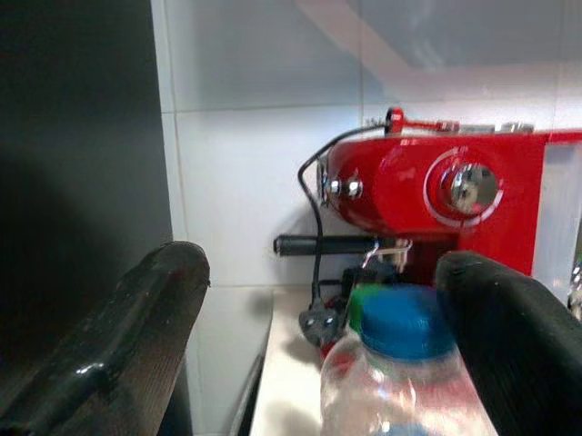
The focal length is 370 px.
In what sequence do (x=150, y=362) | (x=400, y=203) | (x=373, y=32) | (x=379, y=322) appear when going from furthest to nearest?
(x=373, y=32), (x=400, y=203), (x=379, y=322), (x=150, y=362)

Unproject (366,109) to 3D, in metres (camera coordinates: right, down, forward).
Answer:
(0.112, -0.166, 0.574)

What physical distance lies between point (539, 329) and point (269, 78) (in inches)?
22.08

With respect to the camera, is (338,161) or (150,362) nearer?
(150,362)

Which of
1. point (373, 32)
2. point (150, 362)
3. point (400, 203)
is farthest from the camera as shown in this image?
point (373, 32)

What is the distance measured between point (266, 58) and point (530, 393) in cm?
57.4

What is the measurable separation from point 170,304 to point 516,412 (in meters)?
0.068

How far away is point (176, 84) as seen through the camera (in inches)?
22.61

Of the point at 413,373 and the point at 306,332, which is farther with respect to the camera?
the point at 306,332

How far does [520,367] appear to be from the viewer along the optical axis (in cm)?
6.7

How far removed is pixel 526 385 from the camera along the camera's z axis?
2.56 inches

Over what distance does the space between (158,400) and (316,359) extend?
43.3cm

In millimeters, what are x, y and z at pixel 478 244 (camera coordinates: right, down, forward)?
(180, 27, 361)

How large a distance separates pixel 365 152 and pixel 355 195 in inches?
1.82

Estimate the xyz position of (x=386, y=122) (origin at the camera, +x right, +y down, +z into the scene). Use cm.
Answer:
(11.2, -11.3, 44.4)

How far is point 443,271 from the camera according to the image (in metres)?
0.095

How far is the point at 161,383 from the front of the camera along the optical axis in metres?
0.071

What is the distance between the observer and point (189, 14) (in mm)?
553

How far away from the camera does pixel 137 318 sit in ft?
0.212

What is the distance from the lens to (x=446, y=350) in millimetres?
102

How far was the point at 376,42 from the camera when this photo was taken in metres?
0.556

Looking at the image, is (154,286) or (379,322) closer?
(154,286)

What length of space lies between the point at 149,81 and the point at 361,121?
322 mm
